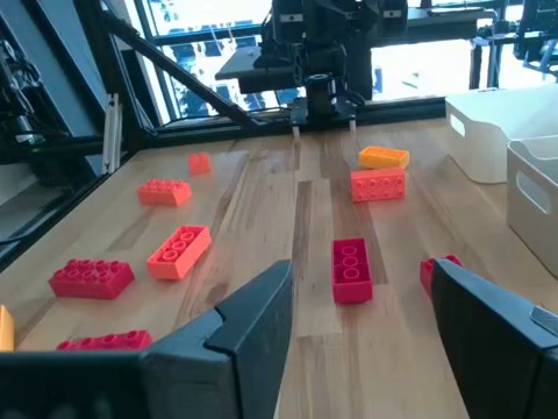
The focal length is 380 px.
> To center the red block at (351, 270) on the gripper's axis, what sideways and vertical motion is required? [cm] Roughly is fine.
1 to the right, then 10 down
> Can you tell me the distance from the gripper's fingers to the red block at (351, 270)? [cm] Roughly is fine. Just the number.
21
